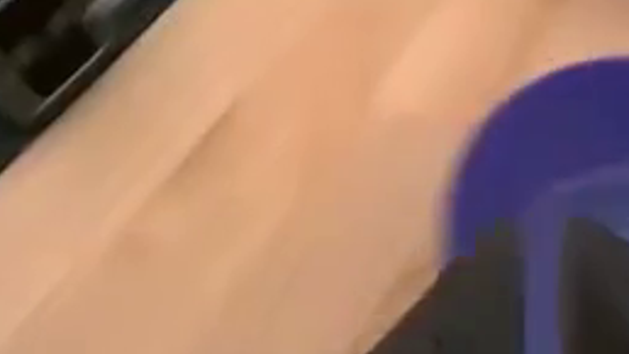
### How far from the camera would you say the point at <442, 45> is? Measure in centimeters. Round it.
It's about 31 cm away.

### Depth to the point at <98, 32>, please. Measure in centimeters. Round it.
It's roughly 32 cm from the lens.

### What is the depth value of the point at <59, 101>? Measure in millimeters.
Depth: 316 mm.

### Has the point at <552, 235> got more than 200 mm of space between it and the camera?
Yes

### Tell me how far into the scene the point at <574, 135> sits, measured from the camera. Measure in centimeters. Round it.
That's 25 cm.

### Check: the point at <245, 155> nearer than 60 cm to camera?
Yes

